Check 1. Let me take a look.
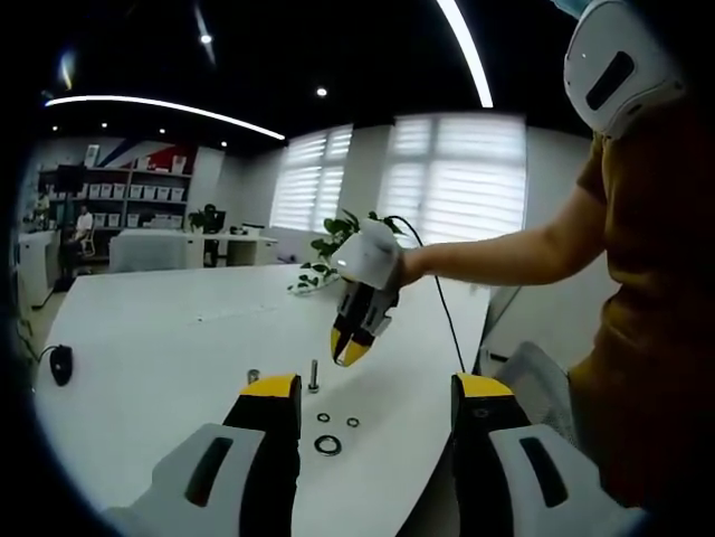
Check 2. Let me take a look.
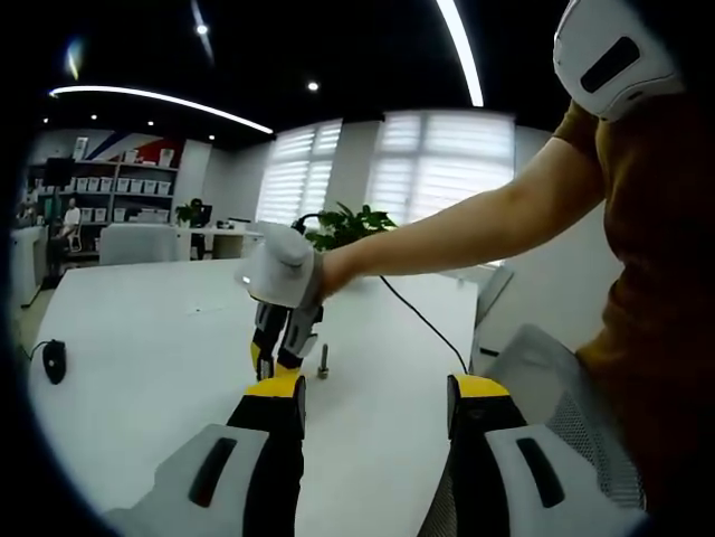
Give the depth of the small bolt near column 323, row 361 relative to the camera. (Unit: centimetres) around 36 cm
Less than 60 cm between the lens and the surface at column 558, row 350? yes
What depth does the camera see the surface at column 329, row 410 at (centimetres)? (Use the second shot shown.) around 29 cm
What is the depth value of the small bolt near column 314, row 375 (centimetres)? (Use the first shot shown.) around 35 cm
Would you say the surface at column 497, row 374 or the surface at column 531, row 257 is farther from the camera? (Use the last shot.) the surface at column 531, row 257
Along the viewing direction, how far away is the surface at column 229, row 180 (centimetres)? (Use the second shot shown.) around 447 cm
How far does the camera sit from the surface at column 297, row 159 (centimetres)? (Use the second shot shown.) around 349 cm
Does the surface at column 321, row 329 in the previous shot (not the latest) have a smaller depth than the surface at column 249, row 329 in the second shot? no
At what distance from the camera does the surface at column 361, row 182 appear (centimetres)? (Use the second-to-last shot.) around 302 cm
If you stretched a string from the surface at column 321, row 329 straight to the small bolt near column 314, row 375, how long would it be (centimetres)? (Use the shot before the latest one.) around 27 cm
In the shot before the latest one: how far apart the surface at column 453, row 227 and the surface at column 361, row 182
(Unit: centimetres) around 138 cm
